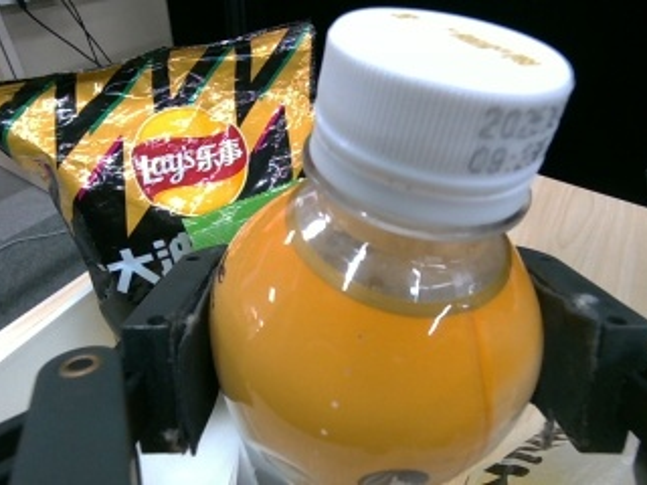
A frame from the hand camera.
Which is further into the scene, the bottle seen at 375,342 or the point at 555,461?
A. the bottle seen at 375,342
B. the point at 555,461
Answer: B. the point at 555,461
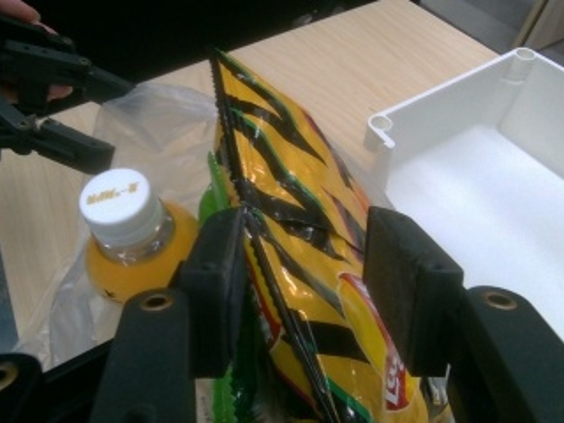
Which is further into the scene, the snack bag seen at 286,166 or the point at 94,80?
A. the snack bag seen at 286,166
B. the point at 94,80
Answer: B. the point at 94,80
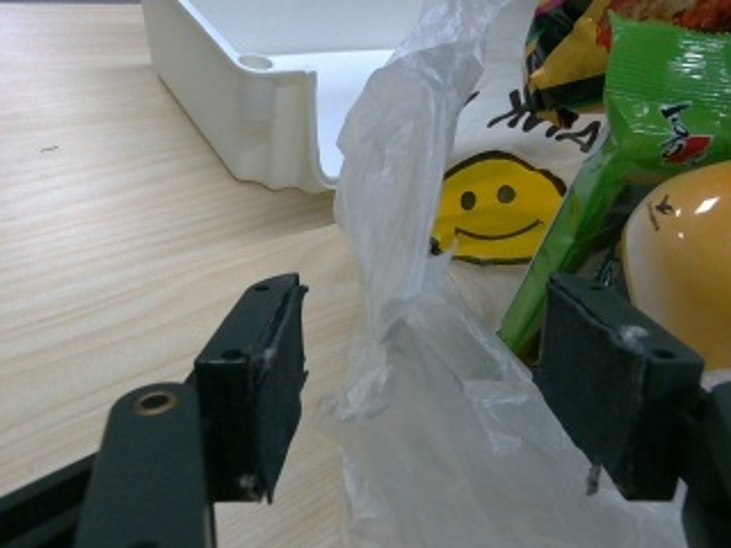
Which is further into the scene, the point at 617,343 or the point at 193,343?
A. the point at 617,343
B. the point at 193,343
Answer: B. the point at 193,343
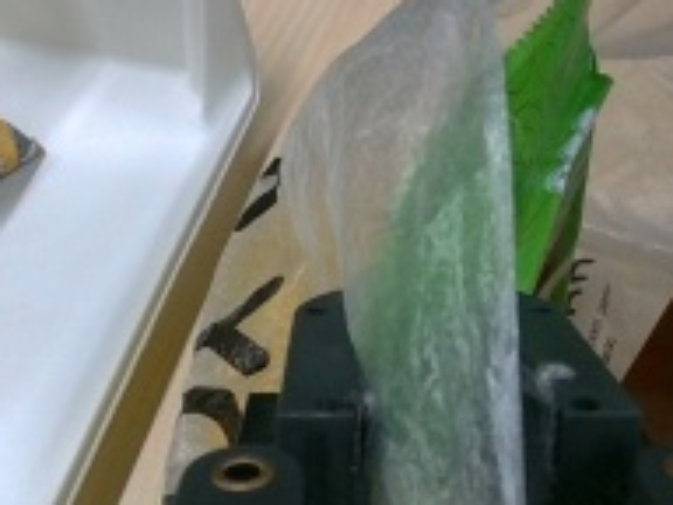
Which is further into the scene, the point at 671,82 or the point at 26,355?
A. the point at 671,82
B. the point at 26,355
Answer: A. the point at 671,82
